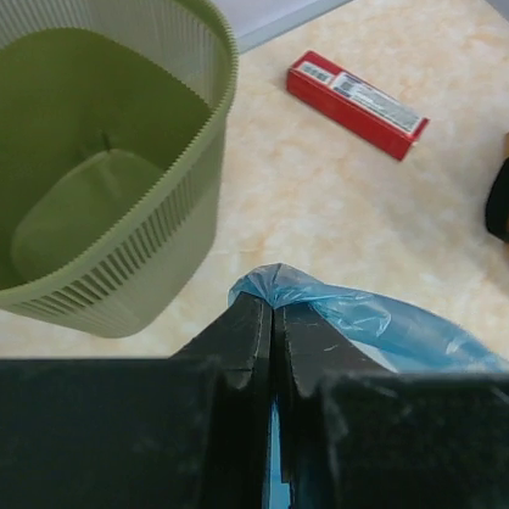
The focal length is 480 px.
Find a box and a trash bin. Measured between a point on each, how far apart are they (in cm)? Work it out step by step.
Box: at (354, 105), depth ≈ 59.7 cm
Trash bin: at (59, 144), depth ≈ 53.1 cm
Offset across the image ≈ 34.8 cm
Depth offset = 59.7 − 53.1 = 6.6 cm
Distance = √(offset across the image² + depth offset²) = √(34.8² + 6.6²) = 35.4 cm
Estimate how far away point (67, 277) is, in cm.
24.4
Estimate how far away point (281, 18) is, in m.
0.705
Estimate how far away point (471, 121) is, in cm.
65.8
